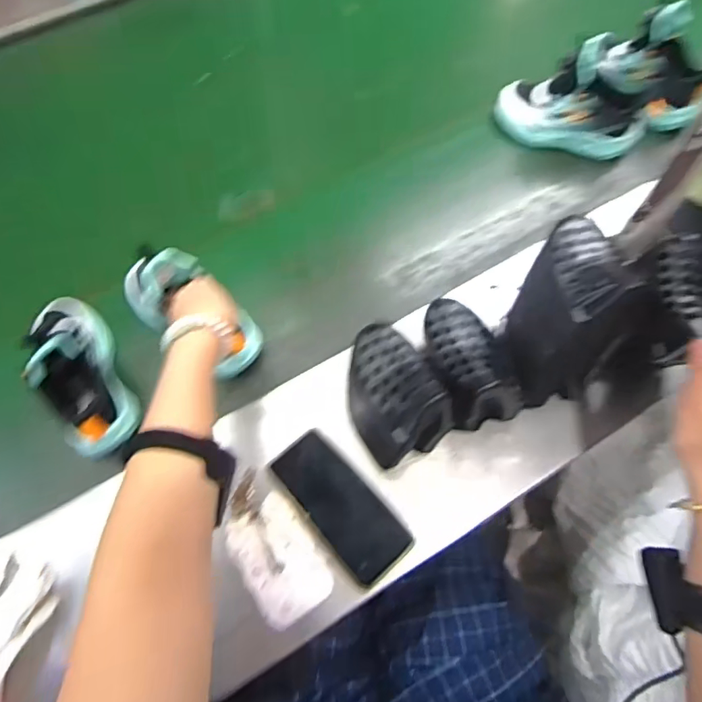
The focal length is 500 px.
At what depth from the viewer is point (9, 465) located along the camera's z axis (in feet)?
2.235

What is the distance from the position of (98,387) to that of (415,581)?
41.6 centimetres

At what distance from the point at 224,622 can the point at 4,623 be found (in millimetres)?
196

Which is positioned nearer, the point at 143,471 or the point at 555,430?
the point at 143,471

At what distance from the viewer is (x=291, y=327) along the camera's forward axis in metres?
1.064

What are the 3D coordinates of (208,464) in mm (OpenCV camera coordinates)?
(-114, 91, 403)

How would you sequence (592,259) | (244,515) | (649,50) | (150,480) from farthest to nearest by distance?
(649,50), (244,515), (592,259), (150,480)

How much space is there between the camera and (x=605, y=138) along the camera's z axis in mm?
696

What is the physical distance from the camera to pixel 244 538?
49.5 centimetres

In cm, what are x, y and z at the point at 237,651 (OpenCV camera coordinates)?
(-10.7, 28.2, 47.3)

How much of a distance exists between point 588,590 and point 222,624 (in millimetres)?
478

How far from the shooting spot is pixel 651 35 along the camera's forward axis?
67.1cm

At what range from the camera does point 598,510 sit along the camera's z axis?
708mm

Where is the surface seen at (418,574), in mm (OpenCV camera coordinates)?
(79, 262, 591)

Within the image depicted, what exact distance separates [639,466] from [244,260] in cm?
78.0

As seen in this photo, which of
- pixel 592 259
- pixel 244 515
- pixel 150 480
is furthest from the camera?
pixel 244 515

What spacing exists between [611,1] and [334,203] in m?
1.122

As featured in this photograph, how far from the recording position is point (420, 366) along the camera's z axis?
478 mm

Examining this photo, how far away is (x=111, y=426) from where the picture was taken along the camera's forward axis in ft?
1.732

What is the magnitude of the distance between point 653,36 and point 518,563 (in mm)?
803

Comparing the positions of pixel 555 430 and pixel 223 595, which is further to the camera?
pixel 555 430

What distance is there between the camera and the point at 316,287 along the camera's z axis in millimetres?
1053

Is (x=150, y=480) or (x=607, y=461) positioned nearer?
(x=150, y=480)
